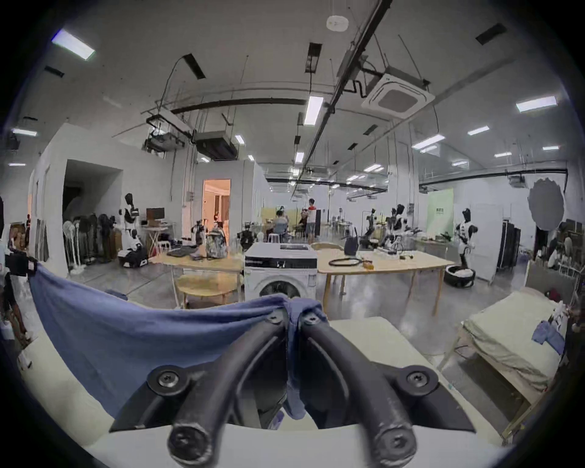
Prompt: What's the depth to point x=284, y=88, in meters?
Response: 3.060 m

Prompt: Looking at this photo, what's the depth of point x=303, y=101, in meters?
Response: 3.030 m

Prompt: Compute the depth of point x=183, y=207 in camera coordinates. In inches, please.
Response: 206.0 in

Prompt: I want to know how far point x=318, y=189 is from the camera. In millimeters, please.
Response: 8142 mm

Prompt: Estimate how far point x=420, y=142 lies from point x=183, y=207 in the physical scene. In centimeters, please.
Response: 773.4 cm

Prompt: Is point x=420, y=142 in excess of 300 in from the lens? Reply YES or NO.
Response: NO

